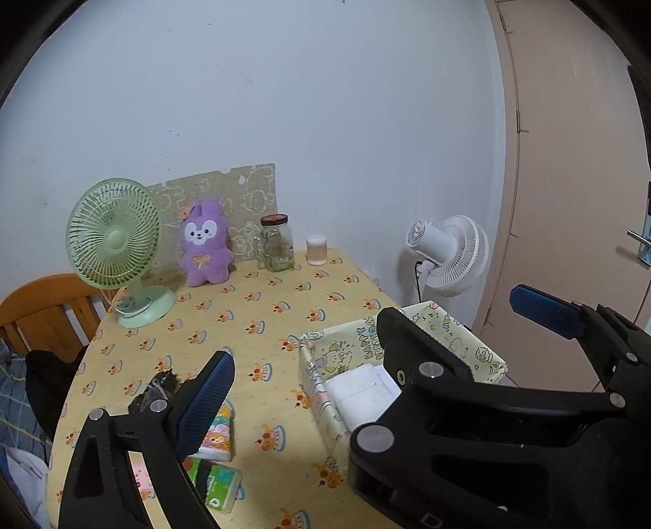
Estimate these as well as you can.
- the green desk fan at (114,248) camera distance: 325 mm
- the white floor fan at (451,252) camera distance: 739 mm
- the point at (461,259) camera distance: 705 mm
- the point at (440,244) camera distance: 725 mm
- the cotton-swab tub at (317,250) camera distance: 670 mm
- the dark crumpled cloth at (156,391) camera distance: 246 mm
